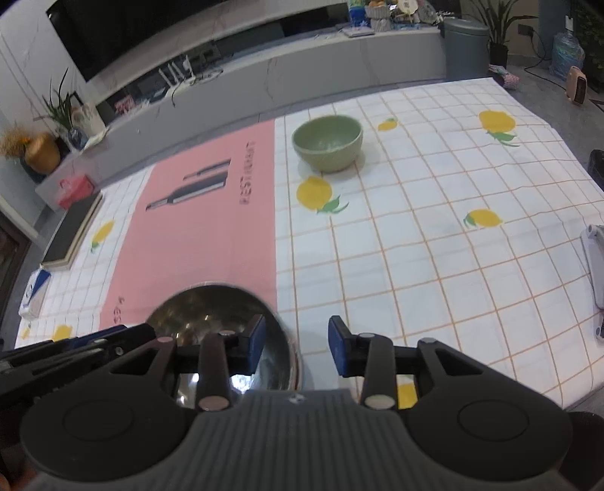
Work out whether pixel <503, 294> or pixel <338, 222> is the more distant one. pixel <338, 222>
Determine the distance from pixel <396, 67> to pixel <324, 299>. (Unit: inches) around 60.4 inches
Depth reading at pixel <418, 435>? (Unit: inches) around 1.7 inches
